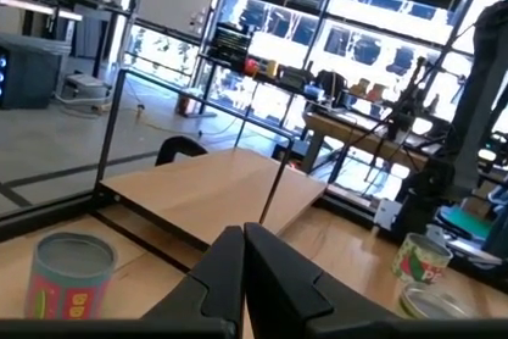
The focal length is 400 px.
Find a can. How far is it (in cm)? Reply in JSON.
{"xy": [74, 259], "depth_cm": 31.6}
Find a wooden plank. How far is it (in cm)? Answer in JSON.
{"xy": [205, 192], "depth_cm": 53.8}
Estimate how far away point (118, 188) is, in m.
0.466
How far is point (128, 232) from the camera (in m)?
0.467
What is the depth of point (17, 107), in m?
3.403
